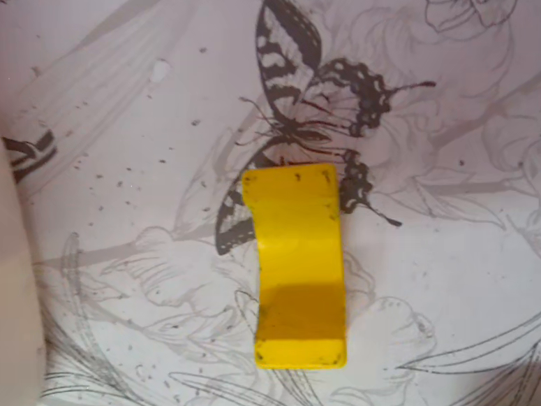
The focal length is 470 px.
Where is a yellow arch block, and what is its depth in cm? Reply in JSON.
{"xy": [290, 196], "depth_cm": 14.5}
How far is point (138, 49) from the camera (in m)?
0.180
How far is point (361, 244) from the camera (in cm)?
16.7
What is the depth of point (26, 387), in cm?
17.4
